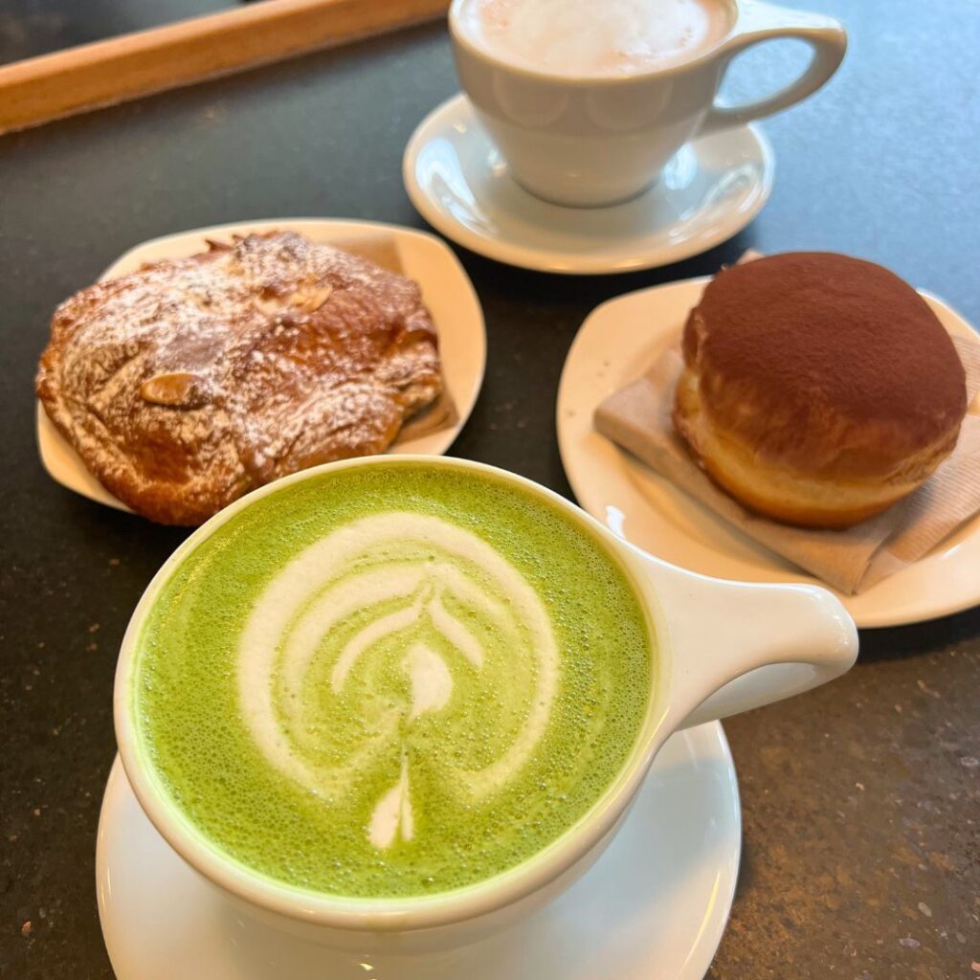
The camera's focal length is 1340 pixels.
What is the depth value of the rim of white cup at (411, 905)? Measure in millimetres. approx. 235 mm
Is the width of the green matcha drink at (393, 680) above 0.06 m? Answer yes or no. yes
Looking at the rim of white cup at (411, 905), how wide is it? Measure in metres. approx. 0.096 m
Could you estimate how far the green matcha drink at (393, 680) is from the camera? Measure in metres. approx. 0.269 m
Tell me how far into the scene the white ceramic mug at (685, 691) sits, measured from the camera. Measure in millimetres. approx. 257 mm
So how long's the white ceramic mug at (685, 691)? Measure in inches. approx. 5.3 in
